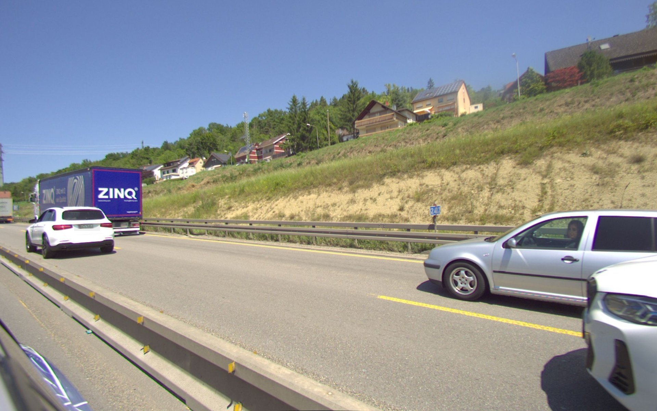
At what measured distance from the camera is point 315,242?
1296 centimetres

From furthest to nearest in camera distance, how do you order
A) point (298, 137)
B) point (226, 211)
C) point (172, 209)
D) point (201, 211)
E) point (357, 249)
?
point (298, 137), point (172, 209), point (201, 211), point (226, 211), point (357, 249)

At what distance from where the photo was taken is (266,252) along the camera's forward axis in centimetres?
1171

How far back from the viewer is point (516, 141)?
1644 centimetres

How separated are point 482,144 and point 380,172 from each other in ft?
17.9

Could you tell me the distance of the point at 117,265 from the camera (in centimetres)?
930

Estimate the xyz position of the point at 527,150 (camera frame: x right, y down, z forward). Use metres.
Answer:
(9.32, -2.41, 15.62)

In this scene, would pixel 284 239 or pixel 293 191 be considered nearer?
pixel 284 239

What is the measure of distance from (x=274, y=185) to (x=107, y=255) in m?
14.3

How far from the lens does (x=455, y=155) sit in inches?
701

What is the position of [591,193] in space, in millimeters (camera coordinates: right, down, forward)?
(9236, -352, 11748)

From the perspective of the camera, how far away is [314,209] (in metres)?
19.6

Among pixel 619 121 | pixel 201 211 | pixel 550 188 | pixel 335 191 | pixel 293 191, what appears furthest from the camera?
pixel 201 211

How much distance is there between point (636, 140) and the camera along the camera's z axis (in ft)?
43.0

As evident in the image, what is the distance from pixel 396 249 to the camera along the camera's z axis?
1046cm

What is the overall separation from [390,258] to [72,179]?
20.9 meters

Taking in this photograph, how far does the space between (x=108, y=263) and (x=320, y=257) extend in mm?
6178

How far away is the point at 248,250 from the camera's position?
40.1ft

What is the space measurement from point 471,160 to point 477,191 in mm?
2810

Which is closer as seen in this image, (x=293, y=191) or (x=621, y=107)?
(x=621, y=107)

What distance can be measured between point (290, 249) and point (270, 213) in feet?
31.6

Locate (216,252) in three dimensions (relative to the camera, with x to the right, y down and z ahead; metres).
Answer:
(-3.71, 1.64, 11.89)
